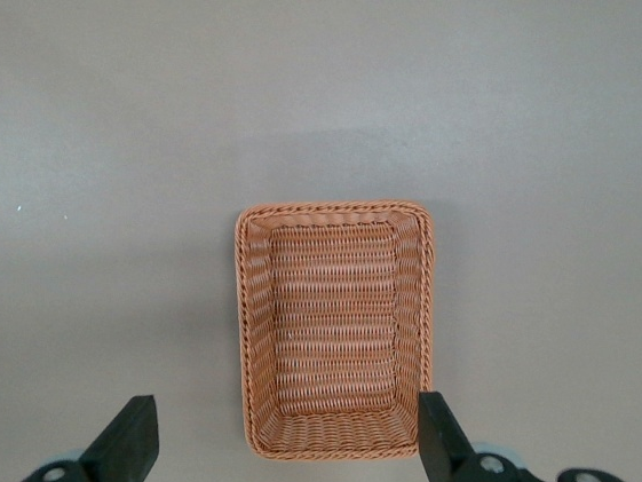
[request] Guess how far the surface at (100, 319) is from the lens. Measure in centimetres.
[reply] About 61.9 cm
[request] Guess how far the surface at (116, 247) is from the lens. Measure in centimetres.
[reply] About 60.5 cm
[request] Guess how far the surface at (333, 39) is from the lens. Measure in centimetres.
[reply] About 56.3 cm
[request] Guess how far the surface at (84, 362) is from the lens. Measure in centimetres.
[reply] About 62.7 cm
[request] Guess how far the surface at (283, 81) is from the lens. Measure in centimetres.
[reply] About 57.2 cm
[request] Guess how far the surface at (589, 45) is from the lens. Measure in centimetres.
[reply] About 55.9 cm
